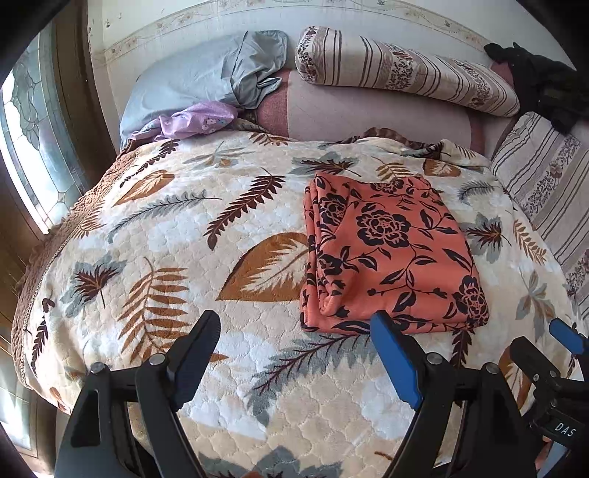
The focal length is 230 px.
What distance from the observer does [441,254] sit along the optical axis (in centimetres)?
24.7

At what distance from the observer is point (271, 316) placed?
9.67 inches

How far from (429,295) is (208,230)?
12.56 inches

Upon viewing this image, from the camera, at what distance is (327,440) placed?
0.15 m

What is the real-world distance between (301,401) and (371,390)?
2.74 inches

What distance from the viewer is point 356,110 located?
1.756ft

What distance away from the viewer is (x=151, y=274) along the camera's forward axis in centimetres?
27.2

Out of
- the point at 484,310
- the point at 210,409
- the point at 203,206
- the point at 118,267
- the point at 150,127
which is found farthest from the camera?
the point at 150,127

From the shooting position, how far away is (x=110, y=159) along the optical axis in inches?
31.63

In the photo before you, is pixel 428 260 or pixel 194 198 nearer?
pixel 428 260

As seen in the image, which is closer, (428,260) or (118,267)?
(428,260)

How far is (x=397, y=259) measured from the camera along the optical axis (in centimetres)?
24.2

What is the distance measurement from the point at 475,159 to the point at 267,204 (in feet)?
2.25

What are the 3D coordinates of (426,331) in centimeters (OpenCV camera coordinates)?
(15.2, 9.0, 21.5)

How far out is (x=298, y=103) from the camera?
54.3cm

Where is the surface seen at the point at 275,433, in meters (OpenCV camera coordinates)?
(-0.017, 0.168, 0.161)

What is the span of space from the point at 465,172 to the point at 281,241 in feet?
1.97
